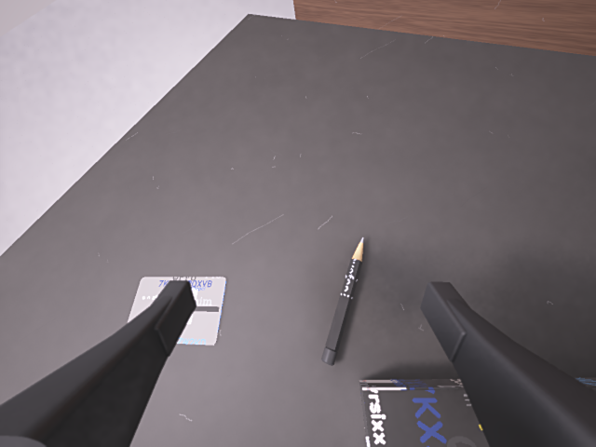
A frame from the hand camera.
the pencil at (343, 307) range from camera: 175 mm
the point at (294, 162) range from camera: 252 mm
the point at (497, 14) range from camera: 370 mm
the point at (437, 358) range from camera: 160 mm
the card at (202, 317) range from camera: 197 mm
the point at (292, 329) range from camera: 182 mm
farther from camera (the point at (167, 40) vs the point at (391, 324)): The point at (167, 40)
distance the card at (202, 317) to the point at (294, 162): 173 mm
